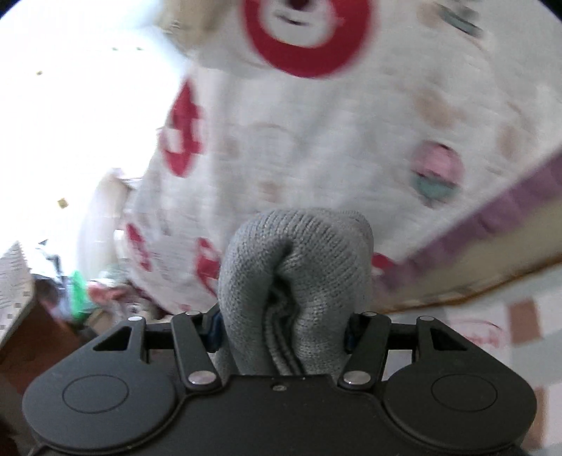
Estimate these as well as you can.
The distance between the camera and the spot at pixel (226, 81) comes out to 337 mm.
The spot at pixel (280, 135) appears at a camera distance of 337 mm.
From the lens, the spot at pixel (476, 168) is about 220 mm away.
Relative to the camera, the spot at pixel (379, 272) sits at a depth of 385 mm.
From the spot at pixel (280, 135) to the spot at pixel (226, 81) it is 129 mm.
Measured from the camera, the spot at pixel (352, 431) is 39 mm away.
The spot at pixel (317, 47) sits 240 mm from the camera.
